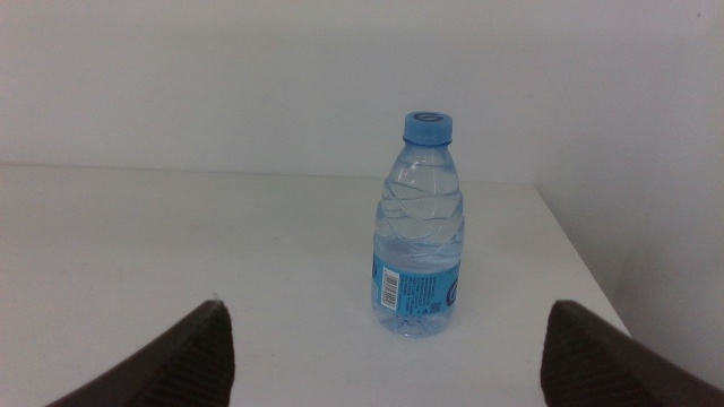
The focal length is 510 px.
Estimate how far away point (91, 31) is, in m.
0.570
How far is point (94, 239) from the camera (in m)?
0.497
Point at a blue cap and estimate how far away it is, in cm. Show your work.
Pixel: (428, 124)
Endpoints: (405, 126), (450, 131)
Size in pixels = √((450 - 405)² + (131 - 126)²) = 45 px
Actual size ≈ 2.9 cm
Distance from the camera = focal length × actual size / size in pixels = 510 × 2.9 / 45 = 32.9 cm
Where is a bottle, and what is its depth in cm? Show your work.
Pixel: (421, 222)
Endpoints: (414, 336), (423, 112)
Size in pixels = √((423 - 414)² + (336 - 112)²) = 224 px
Actual size ≈ 16.4 cm
Distance from the camera = focal length × actual size / size in pixels = 510 × 16.4 / 224 = 37.3 cm
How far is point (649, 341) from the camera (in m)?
0.599
